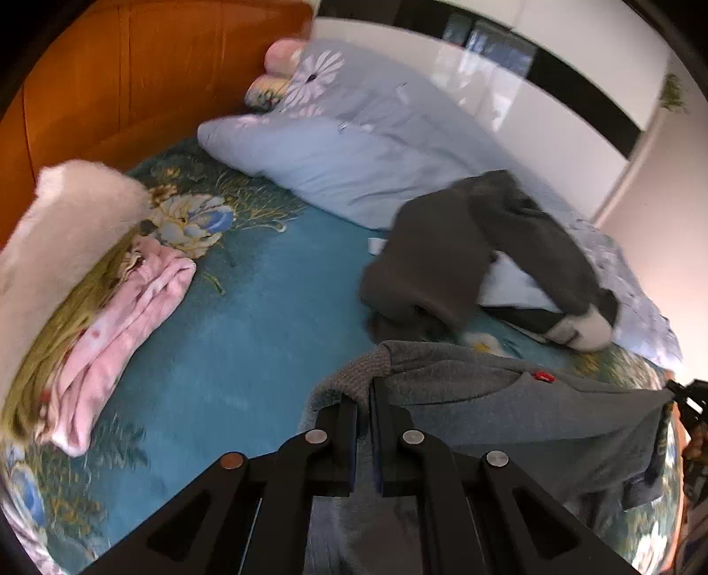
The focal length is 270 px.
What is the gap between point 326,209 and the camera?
48.5 cm

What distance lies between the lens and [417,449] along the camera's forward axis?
0.221 feet

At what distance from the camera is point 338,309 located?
14.31 inches

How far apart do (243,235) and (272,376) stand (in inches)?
9.77

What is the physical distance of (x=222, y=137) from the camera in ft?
1.51

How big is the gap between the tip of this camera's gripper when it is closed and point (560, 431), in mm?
168

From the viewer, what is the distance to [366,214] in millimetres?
470

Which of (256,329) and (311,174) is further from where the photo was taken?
(311,174)

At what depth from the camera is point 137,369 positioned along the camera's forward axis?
0.24 meters

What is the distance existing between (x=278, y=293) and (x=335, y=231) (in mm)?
170

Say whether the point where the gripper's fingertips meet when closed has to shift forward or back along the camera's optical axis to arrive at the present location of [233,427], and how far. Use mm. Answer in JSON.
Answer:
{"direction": "forward", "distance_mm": 107}

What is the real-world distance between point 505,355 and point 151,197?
2.403 feet

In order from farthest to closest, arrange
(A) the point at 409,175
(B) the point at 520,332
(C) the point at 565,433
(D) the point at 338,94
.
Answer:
1. (D) the point at 338,94
2. (A) the point at 409,175
3. (B) the point at 520,332
4. (C) the point at 565,433

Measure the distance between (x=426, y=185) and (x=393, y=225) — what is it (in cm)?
14.3

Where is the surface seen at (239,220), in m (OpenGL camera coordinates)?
(-0.208, 0.154, -0.426)

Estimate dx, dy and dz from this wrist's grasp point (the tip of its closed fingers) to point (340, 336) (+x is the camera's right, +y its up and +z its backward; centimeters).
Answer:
(-2.2, 0.0, -20.9)

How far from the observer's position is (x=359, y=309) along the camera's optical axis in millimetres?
371

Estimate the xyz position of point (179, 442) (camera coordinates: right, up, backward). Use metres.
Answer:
(-0.182, -0.136, -0.208)

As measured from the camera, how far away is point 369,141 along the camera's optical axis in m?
0.45

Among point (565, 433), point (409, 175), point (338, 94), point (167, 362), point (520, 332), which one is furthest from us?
point (338, 94)

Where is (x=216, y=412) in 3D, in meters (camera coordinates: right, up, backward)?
(-0.148, -0.108, -0.242)

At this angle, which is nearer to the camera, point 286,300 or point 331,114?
point 286,300

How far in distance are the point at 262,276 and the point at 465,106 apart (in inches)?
60.09

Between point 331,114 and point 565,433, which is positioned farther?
point 331,114

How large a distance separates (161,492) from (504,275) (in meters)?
0.54

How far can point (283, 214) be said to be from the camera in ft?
1.51

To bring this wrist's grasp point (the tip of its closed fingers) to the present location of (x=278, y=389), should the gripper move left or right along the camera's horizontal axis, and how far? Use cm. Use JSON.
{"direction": "left", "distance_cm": 8.6}
